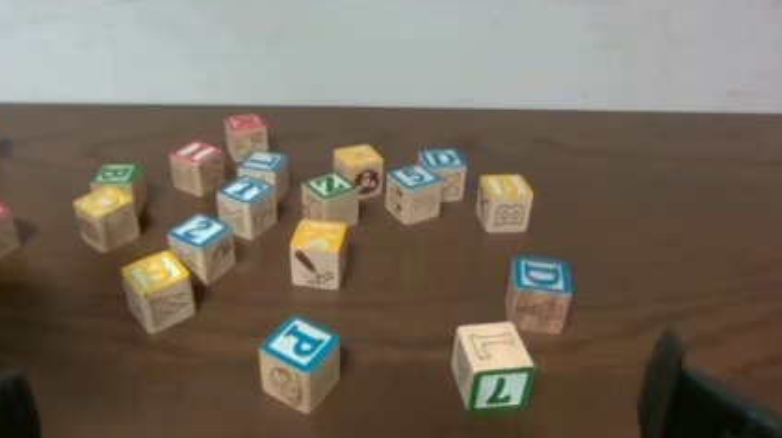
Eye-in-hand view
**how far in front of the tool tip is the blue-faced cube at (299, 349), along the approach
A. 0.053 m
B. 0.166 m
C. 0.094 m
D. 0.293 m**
B

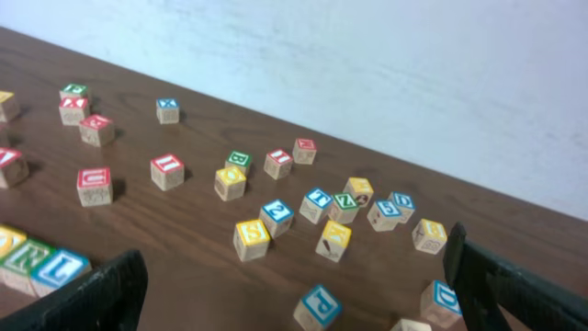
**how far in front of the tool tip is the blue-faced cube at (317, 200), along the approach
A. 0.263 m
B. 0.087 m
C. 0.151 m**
A

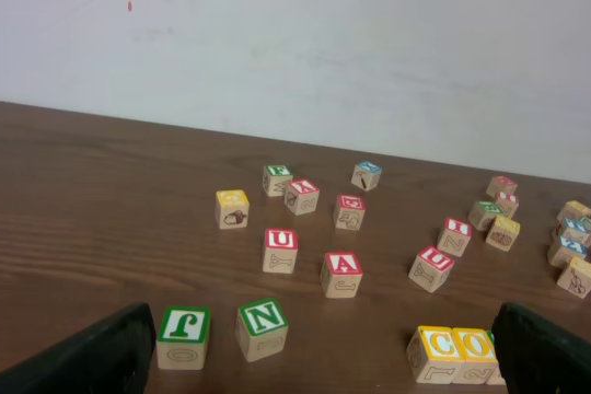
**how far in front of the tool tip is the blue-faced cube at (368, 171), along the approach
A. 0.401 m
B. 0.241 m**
A

